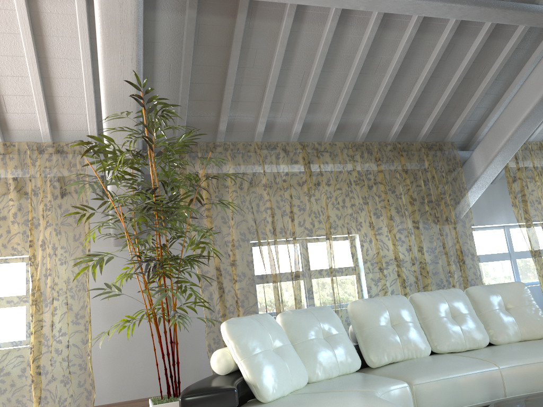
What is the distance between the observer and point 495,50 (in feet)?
16.6

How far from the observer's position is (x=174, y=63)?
4.30m

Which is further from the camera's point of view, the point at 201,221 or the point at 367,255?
the point at 201,221

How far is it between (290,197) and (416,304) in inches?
462

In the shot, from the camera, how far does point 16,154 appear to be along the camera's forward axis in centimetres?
1119

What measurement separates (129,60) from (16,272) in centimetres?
933

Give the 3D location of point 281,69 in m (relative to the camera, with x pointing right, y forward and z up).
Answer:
(0.10, 4.63, 1.32)

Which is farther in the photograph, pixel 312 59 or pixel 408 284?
pixel 408 284

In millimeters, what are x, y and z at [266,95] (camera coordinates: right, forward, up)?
(-46, 4755, 1091)

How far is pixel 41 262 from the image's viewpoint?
1077 centimetres

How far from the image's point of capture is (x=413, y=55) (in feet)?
16.0

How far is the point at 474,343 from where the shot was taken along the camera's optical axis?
10.1 feet

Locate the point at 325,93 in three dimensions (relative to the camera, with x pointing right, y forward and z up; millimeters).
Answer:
(571, 4988, 1173)

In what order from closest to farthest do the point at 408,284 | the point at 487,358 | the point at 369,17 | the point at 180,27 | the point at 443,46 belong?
the point at 487,358 → the point at 180,27 → the point at 369,17 → the point at 443,46 → the point at 408,284

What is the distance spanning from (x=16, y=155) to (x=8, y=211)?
1.36 meters

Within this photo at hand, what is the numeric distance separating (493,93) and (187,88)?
11.9ft

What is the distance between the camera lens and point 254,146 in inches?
432

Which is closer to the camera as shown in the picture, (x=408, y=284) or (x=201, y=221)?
(x=408, y=284)

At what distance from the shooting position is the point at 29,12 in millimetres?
3653

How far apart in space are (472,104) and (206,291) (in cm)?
673

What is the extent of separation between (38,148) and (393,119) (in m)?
9.13

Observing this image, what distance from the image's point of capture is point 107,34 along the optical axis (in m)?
3.34

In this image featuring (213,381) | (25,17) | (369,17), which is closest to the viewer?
(213,381)
